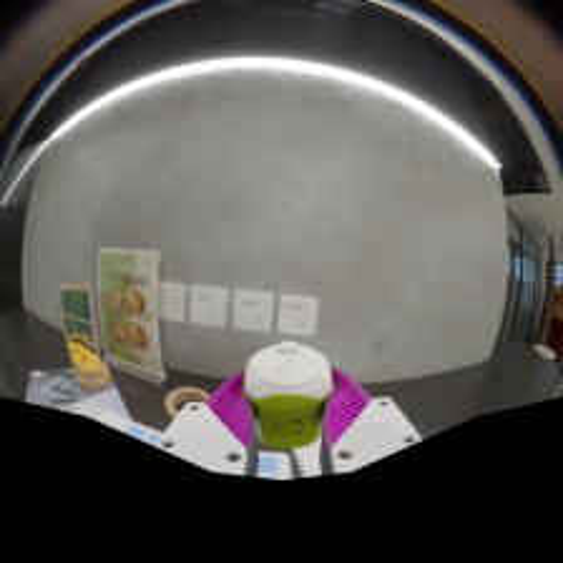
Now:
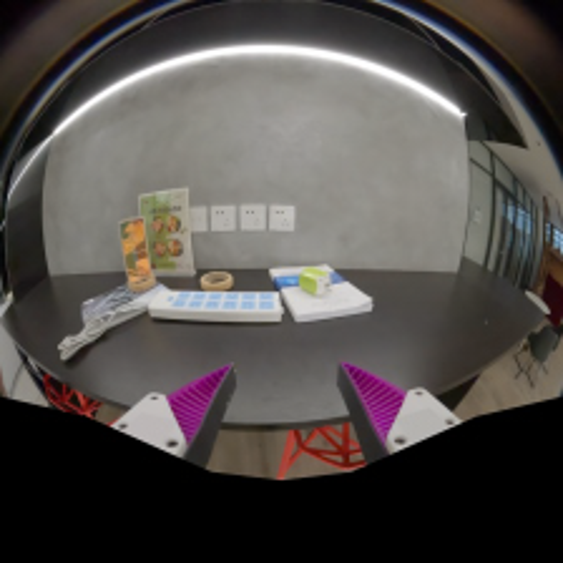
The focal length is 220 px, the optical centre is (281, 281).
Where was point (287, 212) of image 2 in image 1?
[306, 307]
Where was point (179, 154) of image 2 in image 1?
[157, 198]
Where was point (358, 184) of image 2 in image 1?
[405, 267]
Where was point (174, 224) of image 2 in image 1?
[137, 304]
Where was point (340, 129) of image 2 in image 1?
[386, 185]
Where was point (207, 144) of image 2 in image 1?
[196, 188]
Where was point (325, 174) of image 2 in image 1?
[365, 252]
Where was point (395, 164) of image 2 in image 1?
[447, 238]
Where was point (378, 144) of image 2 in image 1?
[429, 210]
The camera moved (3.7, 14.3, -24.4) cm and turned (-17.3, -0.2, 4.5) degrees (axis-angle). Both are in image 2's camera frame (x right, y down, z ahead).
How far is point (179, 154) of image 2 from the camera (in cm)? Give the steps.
Same point in image 1: (157, 198)
Lens distortion: too large to triangulate
Depth by eye ≈ 61.7 cm
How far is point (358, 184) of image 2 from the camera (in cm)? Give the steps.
Same point in image 1: (405, 267)
Lens distortion: too large to triangulate
Depth by eye ≈ 71.6 cm
